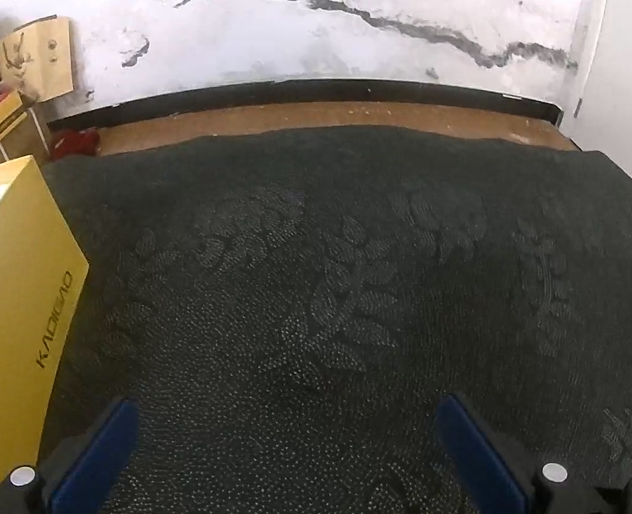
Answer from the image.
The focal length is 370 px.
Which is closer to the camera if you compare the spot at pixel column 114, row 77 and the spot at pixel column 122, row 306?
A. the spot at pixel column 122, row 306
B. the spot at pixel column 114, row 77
A
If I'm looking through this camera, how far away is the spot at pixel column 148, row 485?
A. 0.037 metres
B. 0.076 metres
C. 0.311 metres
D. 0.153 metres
D
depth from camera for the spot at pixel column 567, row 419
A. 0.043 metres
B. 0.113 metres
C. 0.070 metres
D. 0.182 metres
D
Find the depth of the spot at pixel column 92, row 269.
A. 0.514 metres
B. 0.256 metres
B
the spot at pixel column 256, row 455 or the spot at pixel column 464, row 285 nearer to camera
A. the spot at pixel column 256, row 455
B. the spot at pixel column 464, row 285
A
